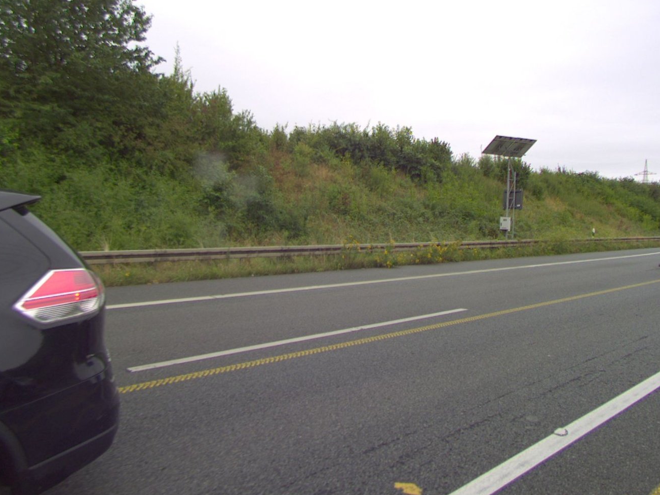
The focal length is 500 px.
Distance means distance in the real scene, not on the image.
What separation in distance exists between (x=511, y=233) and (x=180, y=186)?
18650mm

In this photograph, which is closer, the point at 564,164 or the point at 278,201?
the point at 278,201

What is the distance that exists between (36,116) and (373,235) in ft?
46.9

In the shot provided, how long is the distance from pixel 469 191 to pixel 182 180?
21310mm

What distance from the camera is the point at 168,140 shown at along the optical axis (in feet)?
67.3

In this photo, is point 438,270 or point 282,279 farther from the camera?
point 438,270

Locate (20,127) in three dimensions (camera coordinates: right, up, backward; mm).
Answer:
(-10519, 3909, -16614)

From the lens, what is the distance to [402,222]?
2607 cm

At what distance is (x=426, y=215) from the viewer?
27.5m

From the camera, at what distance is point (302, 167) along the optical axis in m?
26.2

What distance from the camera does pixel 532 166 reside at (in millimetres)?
49338

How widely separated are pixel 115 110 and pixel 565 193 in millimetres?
41905

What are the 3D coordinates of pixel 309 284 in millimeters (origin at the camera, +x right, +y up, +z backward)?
(-495, -843, -11815)

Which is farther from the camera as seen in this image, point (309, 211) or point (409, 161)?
point (409, 161)

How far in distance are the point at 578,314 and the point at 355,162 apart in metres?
22.4

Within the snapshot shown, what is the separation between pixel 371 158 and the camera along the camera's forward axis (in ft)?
96.2

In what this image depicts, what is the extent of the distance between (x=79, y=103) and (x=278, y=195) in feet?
26.7

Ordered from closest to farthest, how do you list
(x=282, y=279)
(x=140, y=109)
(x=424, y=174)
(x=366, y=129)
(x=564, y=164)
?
(x=282, y=279) < (x=140, y=109) < (x=366, y=129) < (x=424, y=174) < (x=564, y=164)

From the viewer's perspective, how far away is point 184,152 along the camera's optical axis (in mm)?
20637

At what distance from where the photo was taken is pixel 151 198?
57.3 feet

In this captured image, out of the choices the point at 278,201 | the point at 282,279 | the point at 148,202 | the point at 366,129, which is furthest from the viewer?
the point at 366,129

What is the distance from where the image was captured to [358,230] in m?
23.3

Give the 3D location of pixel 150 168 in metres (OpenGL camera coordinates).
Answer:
(-6.82, 2.86, -18.74)
